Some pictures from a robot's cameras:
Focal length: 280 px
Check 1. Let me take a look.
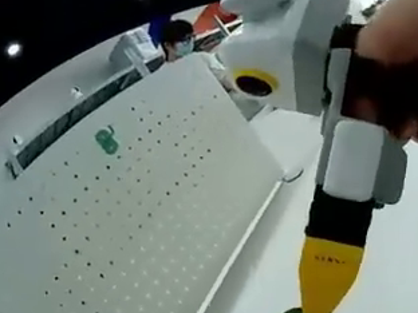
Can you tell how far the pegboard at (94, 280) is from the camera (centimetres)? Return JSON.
{"answer_cm": 36.9}

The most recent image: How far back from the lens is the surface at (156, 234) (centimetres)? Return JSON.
{"answer_cm": 45.0}

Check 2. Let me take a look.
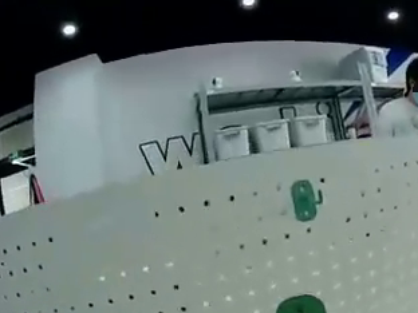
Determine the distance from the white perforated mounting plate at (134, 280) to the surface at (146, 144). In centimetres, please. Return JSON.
{"answer_cm": 250.9}

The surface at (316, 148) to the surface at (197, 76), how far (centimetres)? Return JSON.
{"answer_cm": 268.3}

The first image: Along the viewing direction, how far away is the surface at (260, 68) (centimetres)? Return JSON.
{"answer_cm": 14.7}

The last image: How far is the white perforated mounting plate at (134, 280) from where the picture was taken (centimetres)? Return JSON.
{"answer_cm": 27.0}

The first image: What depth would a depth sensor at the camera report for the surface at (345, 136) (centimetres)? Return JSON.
{"answer_cm": 9.7}

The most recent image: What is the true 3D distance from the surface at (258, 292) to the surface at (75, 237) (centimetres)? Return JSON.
{"answer_cm": 20.7}

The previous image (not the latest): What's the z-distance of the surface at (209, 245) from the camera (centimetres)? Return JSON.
{"answer_cm": 49.8}

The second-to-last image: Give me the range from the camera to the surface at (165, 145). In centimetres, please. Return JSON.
{"answer_cm": 51.4}

